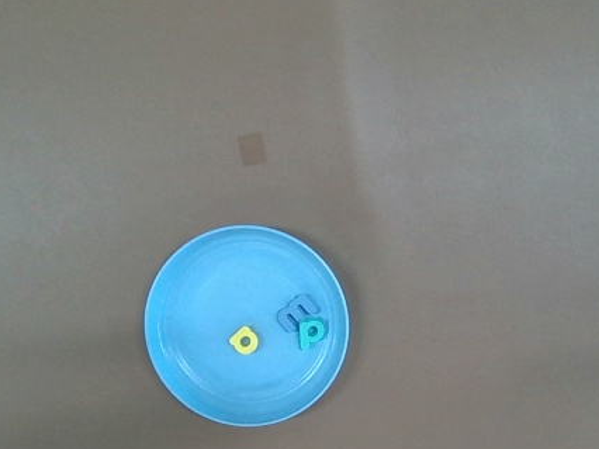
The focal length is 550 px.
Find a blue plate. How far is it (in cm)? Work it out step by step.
Location: (256, 277)
Edges: (145, 325), (348, 325)
Size in pixels = 348 - 145 = 203 px
Real size ≈ 19.6 cm
Depth = focal length * real size / size in pixels = 550 * 19.6 / 203 = 53.1 cm
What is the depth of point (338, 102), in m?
0.526
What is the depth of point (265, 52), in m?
0.519
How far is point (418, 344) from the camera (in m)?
0.557
